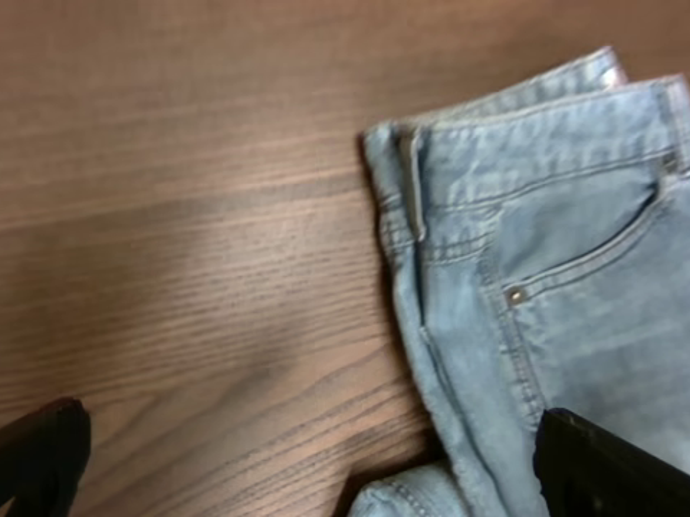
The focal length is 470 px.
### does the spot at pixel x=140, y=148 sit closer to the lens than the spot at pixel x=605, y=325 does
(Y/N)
Y

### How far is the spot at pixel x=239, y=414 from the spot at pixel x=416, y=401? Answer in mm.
It comes to 98 mm.

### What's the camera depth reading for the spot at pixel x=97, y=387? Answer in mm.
I'd estimate 214 mm.

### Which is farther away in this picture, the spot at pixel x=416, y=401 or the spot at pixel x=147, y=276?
Farther: the spot at pixel x=416, y=401

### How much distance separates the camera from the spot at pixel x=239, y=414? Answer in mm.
I'd estimate 234 mm.

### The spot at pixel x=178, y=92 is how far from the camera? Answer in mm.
Looks like 227 mm.

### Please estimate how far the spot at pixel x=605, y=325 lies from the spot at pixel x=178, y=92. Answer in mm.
It's about 252 mm.

